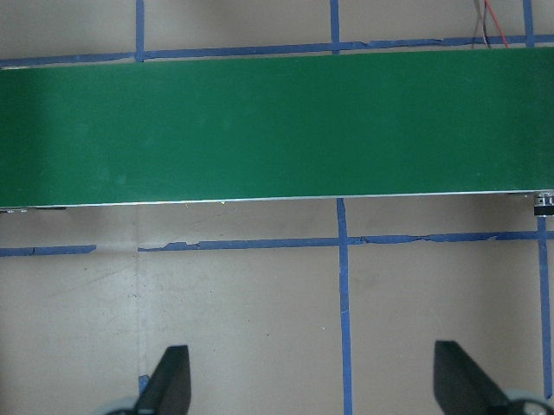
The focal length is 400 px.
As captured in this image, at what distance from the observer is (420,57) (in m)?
0.417

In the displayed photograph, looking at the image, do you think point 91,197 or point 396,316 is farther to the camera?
point 396,316

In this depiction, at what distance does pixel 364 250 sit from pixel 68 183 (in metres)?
0.338

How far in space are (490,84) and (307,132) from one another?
0.196 meters

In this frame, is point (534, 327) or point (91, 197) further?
point (534, 327)

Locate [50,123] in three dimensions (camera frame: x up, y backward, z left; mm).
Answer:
(89, -422, 243)

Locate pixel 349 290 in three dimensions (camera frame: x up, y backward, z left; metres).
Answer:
(-0.101, -0.482, -0.083)

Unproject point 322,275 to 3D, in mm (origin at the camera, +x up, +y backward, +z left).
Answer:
(-83, -484, -51)

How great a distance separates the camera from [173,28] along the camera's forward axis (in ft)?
1.632

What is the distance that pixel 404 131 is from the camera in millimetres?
415

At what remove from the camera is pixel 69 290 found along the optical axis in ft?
1.612

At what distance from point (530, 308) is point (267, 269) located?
31.8 cm

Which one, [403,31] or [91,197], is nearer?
[91,197]

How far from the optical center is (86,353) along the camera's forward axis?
489 mm

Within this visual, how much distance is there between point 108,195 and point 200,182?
9.6 cm

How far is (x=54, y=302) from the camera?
49.1 centimetres

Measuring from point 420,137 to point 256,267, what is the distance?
0.779 feet

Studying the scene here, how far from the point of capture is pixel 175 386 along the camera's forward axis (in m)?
0.127

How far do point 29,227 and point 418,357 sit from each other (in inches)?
19.68

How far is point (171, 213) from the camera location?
490mm

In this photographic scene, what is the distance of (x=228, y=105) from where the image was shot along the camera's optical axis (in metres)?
0.420
